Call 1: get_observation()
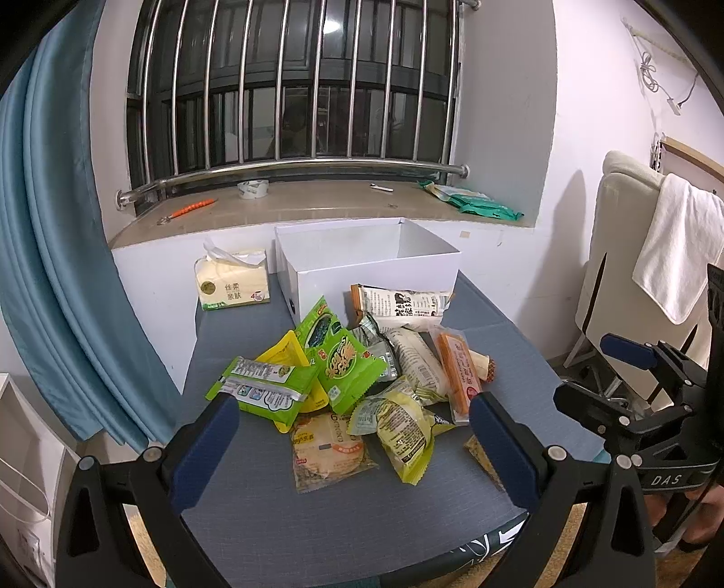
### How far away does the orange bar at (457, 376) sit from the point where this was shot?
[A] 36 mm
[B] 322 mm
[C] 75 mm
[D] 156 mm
[B]

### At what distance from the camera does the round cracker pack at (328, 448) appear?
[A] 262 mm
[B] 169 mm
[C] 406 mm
[A]

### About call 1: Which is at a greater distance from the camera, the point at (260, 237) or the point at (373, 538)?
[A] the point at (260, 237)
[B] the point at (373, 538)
[A]

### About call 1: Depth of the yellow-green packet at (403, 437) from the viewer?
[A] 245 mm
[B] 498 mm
[A]

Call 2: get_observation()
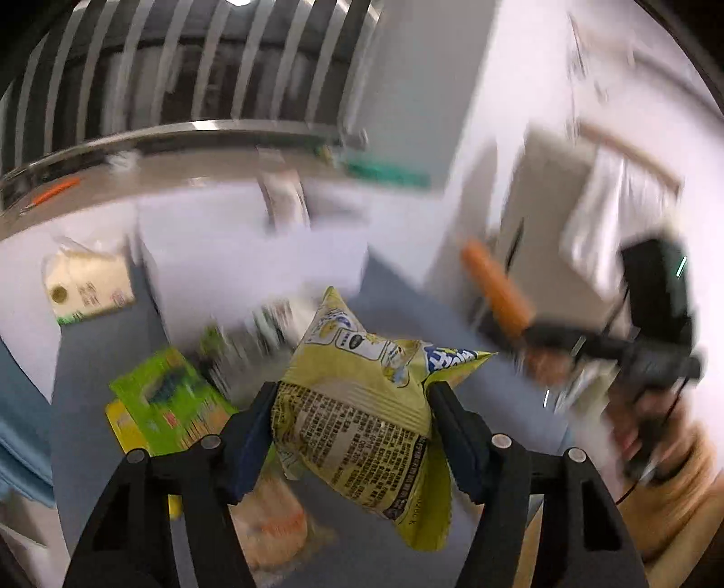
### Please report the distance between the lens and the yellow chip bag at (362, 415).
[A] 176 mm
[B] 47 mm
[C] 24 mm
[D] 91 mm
[D]

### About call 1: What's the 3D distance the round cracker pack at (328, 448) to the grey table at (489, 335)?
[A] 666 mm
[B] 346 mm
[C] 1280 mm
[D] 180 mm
[B]

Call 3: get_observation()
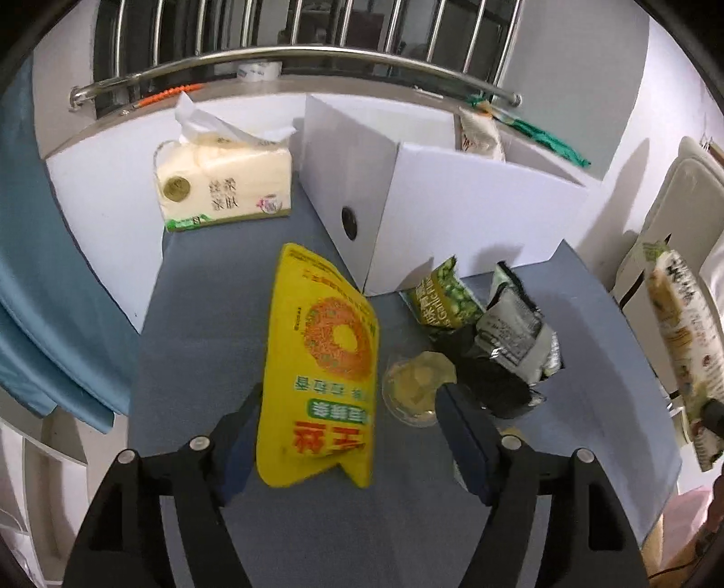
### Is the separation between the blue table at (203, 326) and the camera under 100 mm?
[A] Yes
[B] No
[B]

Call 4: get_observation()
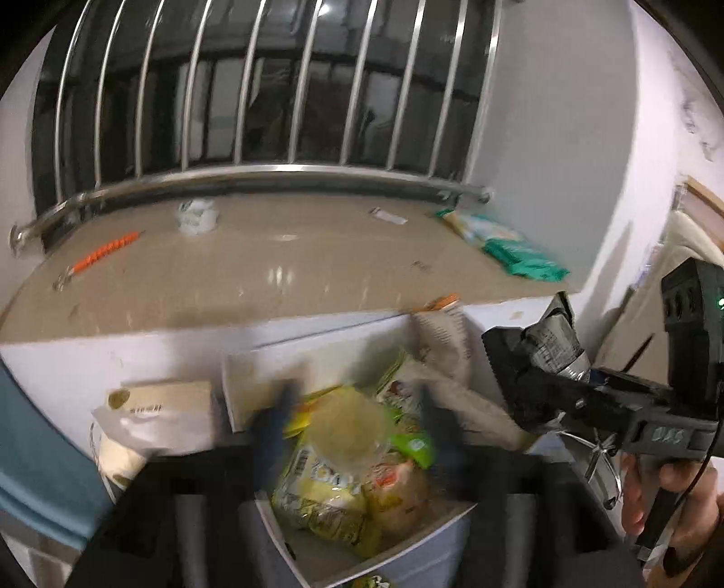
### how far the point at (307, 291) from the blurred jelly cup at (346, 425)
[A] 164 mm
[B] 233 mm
[A]

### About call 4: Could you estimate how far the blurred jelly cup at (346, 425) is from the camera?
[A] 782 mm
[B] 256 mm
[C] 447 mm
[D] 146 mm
[B]

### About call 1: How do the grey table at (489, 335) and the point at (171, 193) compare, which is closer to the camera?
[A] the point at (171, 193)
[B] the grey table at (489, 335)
[B]

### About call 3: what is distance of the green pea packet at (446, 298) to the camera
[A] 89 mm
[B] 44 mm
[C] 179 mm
[C]

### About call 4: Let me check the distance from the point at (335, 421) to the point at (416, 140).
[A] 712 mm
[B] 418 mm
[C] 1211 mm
[A]

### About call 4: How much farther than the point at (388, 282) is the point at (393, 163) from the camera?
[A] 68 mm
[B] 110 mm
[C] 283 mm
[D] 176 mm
[C]

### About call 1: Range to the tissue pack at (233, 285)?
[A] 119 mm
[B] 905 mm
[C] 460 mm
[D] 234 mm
[C]

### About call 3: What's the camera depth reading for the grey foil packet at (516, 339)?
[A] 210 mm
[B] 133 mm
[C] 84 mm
[B]

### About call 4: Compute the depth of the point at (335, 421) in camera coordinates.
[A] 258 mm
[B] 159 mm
[A]

